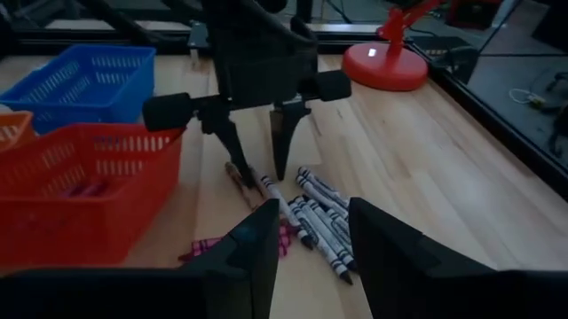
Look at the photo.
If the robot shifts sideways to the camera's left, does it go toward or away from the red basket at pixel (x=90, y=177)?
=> toward
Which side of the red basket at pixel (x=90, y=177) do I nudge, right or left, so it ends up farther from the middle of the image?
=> right
